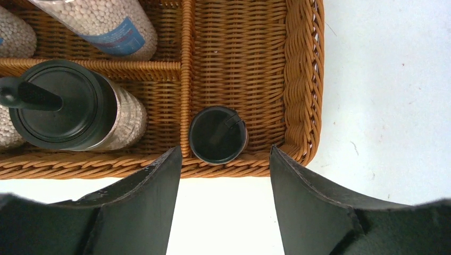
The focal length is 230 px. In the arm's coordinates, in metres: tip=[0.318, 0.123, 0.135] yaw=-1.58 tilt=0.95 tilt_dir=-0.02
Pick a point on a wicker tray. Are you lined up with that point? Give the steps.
Wicker tray: pixel (239, 58)
Where the gripper would land if lowered straight down: (225, 152)
Offset right in the image ≈ 0.016 m
Offset up in the image ≈ 0.104 m
Image right, in the arm's axes = (cos(yaw), sin(yaw)) = (cos(-1.58), sin(-1.58)) = (-0.009, -1.000)
Image up, in the arm's axes = (-sin(yaw), cos(yaw)) = (1.000, -0.009)
Move = offset right × image right + offset up × image up = 0.016 × (-0.009, -1.000) + 0.104 × (1.000, -0.009) = (0.104, -0.017) m
Target = tip + move = (0.318, 0.123) + (0.104, -0.017) = (0.422, 0.106) m
Distance to move = √(0.104² + (-0.017)²) = 0.105 m
Lined up (within 0.02 m)? 0.105 ≥ 0.02, so no
